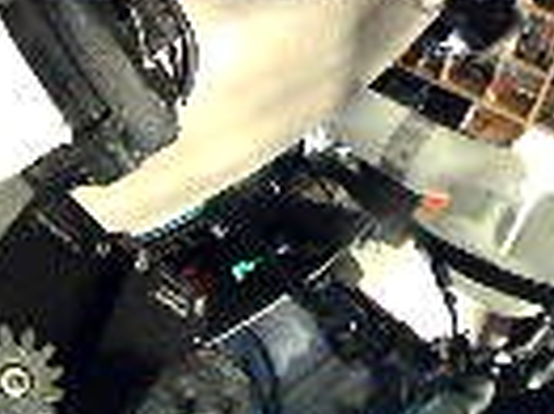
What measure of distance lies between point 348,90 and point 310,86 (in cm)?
8.2

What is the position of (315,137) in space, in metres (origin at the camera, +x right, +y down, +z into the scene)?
(0.061, -0.108, 0.545)

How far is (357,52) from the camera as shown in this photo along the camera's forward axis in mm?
308

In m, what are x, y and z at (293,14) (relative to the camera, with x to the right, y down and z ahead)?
(0.017, -0.128, 0.203)

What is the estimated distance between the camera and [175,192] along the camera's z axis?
0.261 meters

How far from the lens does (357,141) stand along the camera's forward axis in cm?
48.5

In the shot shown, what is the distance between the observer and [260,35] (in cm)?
19.4

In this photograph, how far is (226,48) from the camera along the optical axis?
0.183m

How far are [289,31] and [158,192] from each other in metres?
0.154

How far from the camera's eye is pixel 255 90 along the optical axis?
0.764 feet

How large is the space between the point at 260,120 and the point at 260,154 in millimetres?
44

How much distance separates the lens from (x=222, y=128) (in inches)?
9.41

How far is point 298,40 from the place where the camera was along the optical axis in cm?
22.6

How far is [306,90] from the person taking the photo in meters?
0.284

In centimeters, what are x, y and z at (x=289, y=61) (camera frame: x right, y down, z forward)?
(1.2, -10.6, 23.6)
